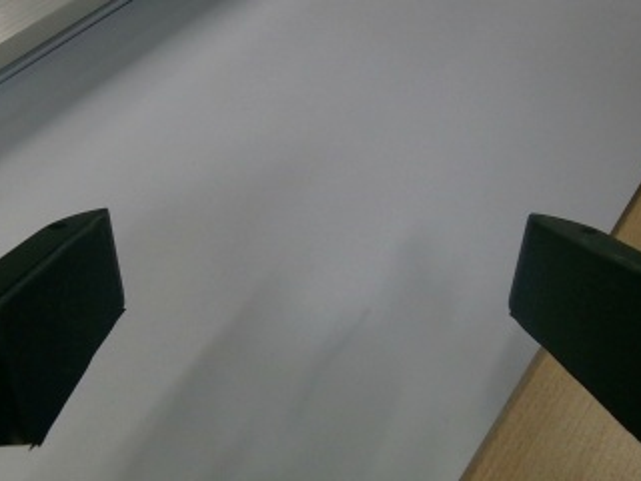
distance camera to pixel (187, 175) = 16.2 cm.
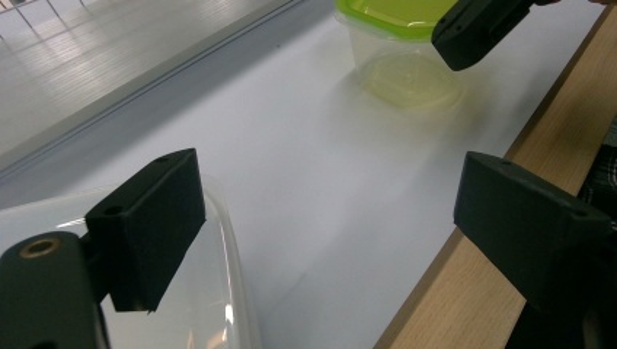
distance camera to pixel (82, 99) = 22.5 cm.
